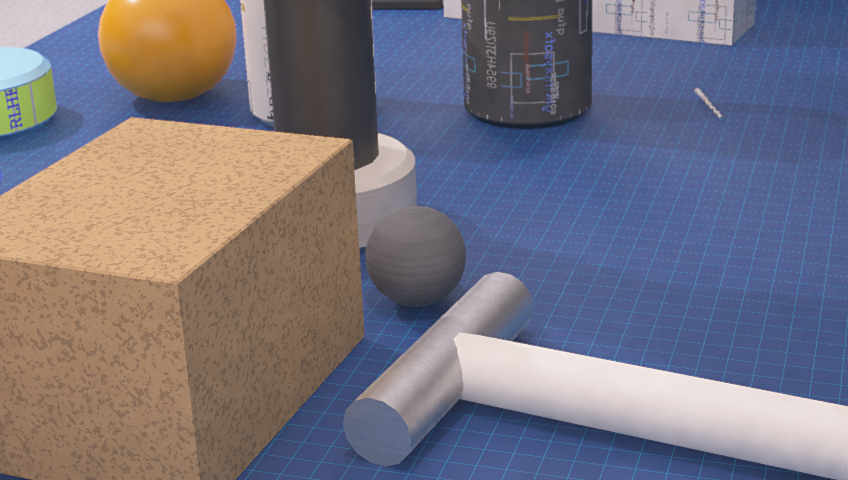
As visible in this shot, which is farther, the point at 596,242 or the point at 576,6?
the point at 576,6

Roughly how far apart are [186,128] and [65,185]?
0.068 m

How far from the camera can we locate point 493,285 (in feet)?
1.934

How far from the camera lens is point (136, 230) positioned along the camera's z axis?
19.67 inches

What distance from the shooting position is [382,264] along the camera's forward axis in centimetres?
61.4

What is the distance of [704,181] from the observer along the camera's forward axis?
752 millimetres

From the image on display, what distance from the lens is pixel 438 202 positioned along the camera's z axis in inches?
29.14

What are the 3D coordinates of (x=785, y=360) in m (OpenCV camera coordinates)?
(0.141, 0.047, 0.579)

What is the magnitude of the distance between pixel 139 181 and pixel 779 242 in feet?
0.990

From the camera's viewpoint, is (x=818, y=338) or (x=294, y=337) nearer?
(x=294, y=337)

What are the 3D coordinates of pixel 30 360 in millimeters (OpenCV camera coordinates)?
(-132, 40, 497)

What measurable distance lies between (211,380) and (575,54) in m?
0.396

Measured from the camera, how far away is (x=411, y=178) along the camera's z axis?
2.291ft

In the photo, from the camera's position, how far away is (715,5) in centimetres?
95.9

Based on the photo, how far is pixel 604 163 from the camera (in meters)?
0.781

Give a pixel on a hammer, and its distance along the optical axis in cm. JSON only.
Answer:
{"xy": [581, 394], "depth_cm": 52.4}

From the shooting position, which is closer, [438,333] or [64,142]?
[438,333]

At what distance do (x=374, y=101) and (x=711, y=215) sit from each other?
0.171 m
